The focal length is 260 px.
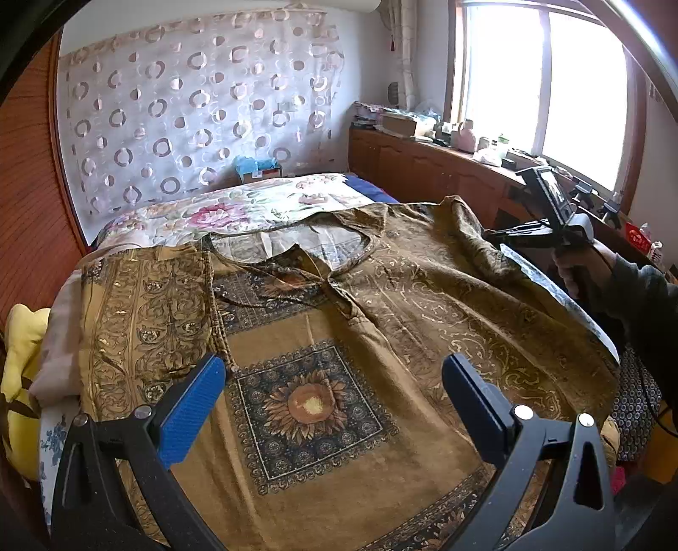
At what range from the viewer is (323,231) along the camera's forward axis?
0.356 meters

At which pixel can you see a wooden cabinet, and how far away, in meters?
(423,169), 1.469 meters

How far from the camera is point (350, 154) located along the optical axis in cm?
203.9

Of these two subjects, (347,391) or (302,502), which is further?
(347,391)

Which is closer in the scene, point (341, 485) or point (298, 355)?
point (341, 485)

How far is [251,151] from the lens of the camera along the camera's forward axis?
1674 millimetres

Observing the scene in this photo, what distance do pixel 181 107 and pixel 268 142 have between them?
71.8 cm

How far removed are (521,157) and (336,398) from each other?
1.718 m

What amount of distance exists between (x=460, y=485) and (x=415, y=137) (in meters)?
1.815

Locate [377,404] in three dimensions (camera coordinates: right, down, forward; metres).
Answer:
(0.031, 0.082, 0.170)

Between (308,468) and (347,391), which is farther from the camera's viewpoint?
(347,391)

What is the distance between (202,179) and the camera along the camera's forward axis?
1599 mm

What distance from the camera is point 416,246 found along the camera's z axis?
1.086ft

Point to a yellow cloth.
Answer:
(21, 381)

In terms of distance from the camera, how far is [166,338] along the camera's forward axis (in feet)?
0.641

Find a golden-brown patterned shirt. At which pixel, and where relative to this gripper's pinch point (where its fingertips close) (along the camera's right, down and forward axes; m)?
(339, 339), offset (0.006, 0.009, 0.085)

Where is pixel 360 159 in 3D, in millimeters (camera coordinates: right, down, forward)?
(227, -1037, 1948)

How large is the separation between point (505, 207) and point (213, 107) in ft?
6.211

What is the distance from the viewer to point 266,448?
14.1cm

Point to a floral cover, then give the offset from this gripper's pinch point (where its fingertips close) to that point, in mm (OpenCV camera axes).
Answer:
(254, 208), offset (-320, -356, 879)

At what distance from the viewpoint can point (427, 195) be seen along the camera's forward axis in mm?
1518
